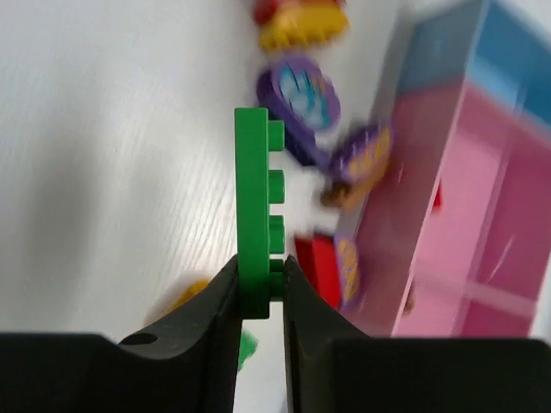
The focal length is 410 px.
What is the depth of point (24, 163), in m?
0.246
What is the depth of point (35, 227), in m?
0.252
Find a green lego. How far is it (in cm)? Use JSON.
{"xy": [258, 136], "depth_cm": 11.5}
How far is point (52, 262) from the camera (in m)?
0.258
